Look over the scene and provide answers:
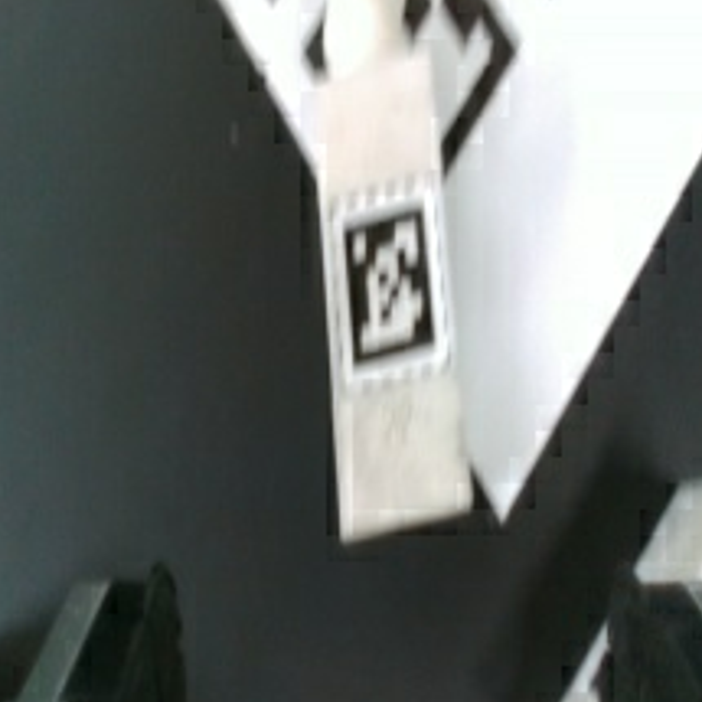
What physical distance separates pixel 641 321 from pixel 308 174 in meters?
0.100

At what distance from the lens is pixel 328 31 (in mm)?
139

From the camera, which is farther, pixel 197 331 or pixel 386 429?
pixel 197 331

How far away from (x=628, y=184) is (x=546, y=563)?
67 millimetres

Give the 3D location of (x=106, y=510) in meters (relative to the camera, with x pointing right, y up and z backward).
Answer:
(-0.072, -0.026, -0.153)

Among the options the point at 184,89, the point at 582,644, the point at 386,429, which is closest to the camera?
the point at 386,429

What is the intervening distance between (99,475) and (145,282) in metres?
0.035

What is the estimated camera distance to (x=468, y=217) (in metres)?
0.153

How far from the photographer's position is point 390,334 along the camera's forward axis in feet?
0.399

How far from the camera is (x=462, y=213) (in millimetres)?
154

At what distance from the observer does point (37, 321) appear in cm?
15.9

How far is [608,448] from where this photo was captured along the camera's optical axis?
0.145 m

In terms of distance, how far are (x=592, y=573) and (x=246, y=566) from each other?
0.318 ft

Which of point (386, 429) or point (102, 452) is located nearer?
point (386, 429)

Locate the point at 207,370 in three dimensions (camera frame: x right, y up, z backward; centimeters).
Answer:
(-4.3, -0.3, -15.5)

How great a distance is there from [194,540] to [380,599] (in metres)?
0.055

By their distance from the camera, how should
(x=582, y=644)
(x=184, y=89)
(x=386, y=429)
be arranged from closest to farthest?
(x=386, y=429) → (x=582, y=644) → (x=184, y=89)

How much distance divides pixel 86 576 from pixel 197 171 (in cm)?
7.5

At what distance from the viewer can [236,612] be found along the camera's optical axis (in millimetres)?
148

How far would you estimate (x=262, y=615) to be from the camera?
14.7 cm

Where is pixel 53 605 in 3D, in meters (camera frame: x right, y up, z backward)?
(-0.086, -0.042, -0.151)

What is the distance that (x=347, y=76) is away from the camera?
128mm

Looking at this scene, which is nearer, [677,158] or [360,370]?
[360,370]
